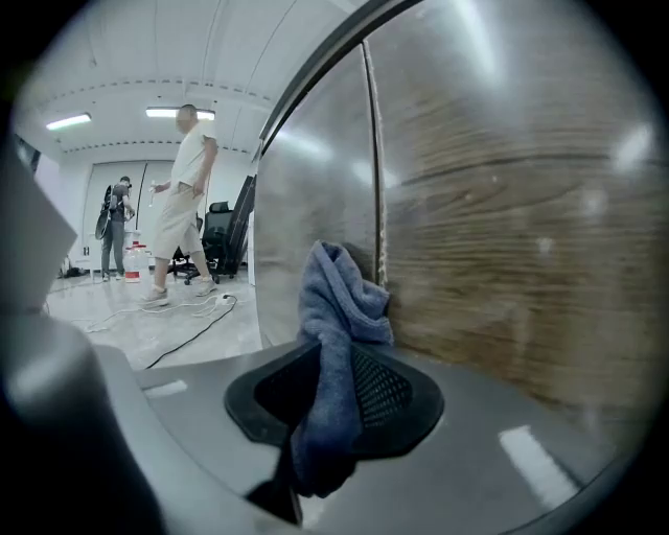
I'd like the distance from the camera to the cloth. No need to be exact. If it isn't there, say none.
4 inches
